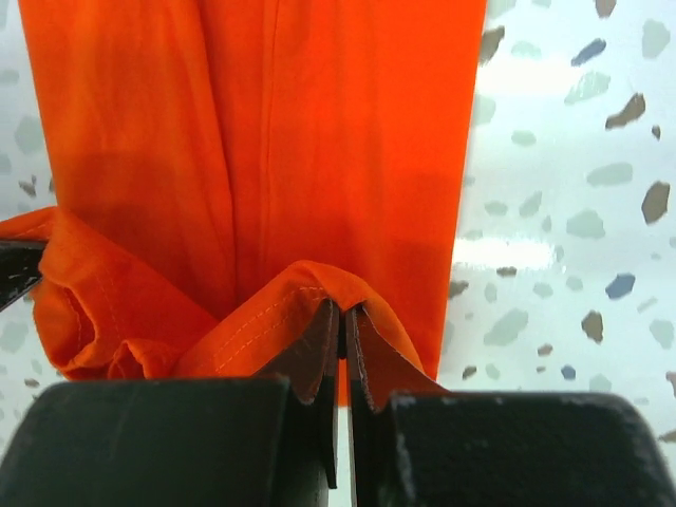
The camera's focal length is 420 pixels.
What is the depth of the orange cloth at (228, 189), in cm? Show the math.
True span ~ 21.2 cm
Opposite edges: (56, 189), (459, 189)
Span in pixels = 459 - 56 = 403 px
Depth = focal length * true span / span in pixels = 420 * 21.2 / 403 = 22.1 cm
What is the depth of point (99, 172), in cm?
21.6
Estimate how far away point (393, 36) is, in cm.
18.6
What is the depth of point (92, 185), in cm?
21.8
